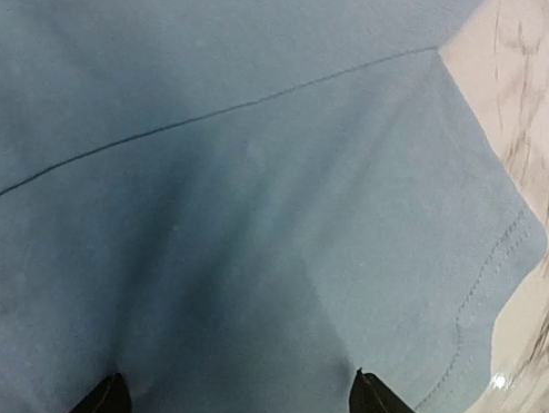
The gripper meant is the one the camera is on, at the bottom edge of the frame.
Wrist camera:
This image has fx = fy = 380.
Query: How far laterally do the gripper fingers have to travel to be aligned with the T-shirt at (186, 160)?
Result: 1.3 centimetres left.
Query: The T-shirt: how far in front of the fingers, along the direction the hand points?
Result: About 2.6 centimetres.
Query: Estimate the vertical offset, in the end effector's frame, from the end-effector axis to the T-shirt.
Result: 5.8 centimetres up.
